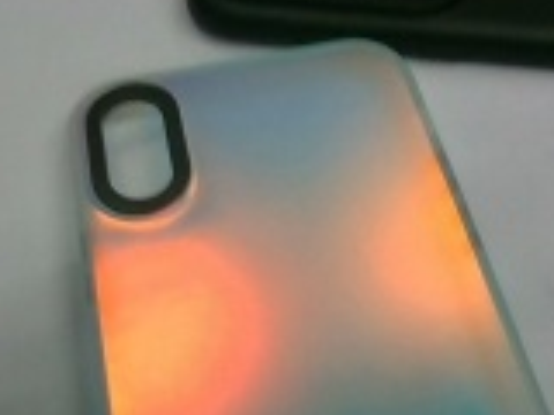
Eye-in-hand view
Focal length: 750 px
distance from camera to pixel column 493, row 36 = 17.2cm
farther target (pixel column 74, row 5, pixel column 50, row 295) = pixel column 74, row 5
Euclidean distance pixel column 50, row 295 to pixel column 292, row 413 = 5.4cm
